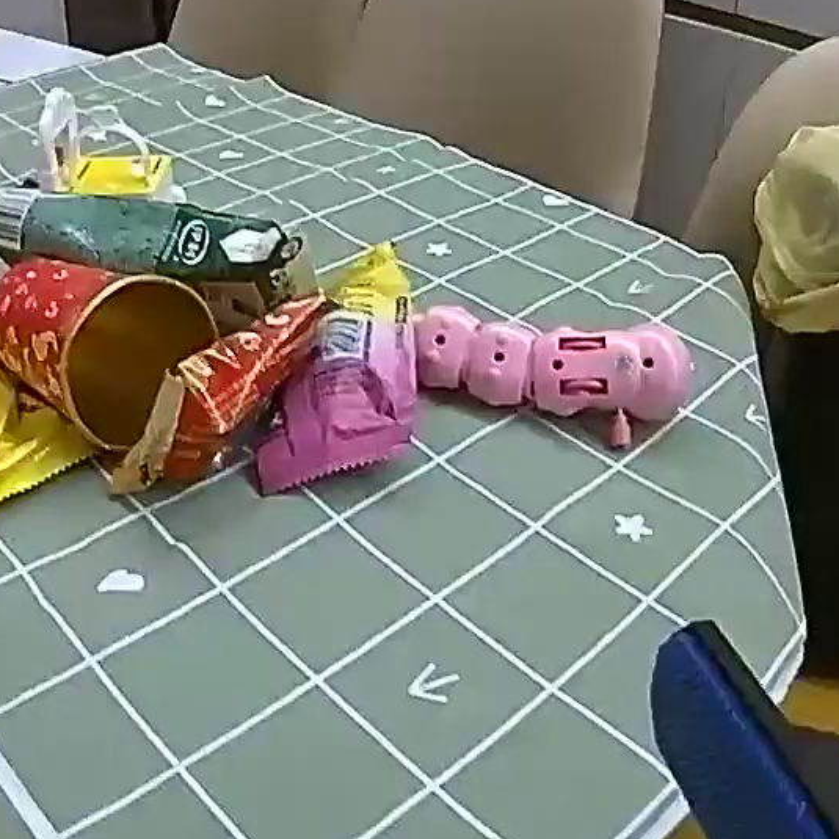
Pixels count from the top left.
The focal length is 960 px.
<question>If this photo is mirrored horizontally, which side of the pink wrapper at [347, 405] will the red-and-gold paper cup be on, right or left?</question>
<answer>right</answer>
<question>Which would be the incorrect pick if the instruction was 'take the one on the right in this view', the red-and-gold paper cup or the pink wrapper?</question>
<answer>the red-and-gold paper cup</answer>
